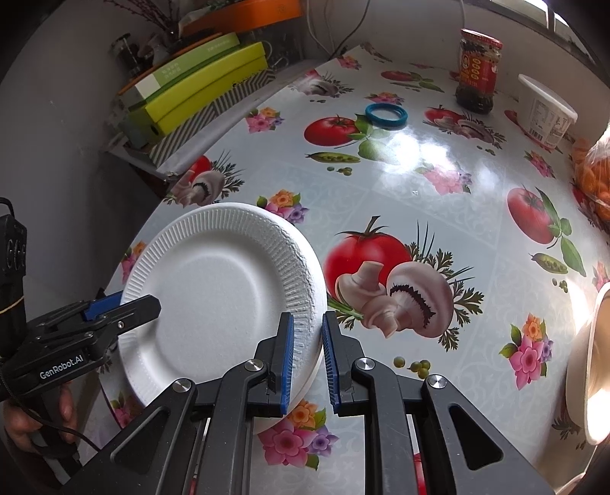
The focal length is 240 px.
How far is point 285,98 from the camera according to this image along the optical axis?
30.1cm

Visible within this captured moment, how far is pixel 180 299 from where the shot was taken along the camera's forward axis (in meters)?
0.161

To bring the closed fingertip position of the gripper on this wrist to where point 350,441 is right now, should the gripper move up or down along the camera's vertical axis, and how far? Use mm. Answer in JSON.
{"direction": "down", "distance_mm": 78}

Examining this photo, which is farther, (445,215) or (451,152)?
(451,152)

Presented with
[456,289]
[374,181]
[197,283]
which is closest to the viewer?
[456,289]

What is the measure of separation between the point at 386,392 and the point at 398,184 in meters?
0.182

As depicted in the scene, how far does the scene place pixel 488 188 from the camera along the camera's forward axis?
172 millimetres

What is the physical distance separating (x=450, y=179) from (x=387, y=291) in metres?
0.133

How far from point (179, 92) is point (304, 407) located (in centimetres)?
45.4

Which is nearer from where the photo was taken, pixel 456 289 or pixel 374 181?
pixel 456 289

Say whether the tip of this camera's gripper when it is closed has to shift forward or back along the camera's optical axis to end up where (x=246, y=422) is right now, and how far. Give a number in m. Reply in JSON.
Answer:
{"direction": "back", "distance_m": 0.071}

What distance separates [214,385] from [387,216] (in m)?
0.169

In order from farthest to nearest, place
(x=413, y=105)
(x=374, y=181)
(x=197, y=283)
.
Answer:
(x=413, y=105) → (x=374, y=181) → (x=197, y=283)

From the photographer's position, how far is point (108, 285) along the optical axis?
0.224m

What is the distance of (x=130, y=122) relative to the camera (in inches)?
13.14

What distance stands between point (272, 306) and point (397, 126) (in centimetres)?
25.0

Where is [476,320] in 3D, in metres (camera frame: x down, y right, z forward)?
(0.043, 0.121, 0.128)

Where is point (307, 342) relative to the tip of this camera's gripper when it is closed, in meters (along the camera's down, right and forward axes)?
(0.008, 0.000, -0.008)

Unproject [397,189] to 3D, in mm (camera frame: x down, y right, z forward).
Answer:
(-62, 83, 192)

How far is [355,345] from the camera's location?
0.090 metres

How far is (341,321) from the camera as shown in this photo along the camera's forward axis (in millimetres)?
153

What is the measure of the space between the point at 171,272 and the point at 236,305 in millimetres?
72

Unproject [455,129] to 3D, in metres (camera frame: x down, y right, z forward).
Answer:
(-0.165, 0.192, 0.219)

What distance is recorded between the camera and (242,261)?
0.161 metres

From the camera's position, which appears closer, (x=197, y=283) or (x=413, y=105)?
(x=197, y=283)

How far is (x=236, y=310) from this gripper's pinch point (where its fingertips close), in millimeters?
50

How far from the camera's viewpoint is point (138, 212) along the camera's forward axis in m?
0.867
